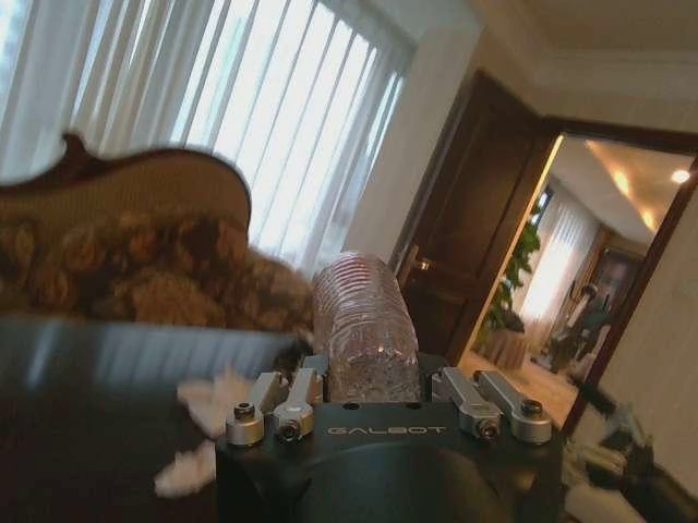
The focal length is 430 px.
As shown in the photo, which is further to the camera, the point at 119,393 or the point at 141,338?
the point at 141,338

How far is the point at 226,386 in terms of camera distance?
0.527 metres

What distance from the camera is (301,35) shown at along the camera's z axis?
261.4 centimetres

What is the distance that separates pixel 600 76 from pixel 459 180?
1110mm

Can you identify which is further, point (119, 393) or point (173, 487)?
point (119, 393)

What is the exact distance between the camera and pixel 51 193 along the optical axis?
1.532 metres

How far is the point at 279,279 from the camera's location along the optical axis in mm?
1734

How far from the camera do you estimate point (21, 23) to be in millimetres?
1771

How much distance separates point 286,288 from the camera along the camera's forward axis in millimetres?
1676

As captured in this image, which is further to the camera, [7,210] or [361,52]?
[361,52]

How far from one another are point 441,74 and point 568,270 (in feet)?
11.271

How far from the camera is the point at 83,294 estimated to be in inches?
55.23

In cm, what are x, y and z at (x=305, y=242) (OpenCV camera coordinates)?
(-33.2, -18.1, 319.6)

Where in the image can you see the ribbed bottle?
[365, 337]

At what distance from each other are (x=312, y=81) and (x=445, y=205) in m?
1.213

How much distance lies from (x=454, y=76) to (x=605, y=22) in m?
0.813

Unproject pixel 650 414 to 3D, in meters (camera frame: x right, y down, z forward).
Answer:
(1.460, 0.721, 2.068)

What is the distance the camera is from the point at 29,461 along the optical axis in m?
0.341
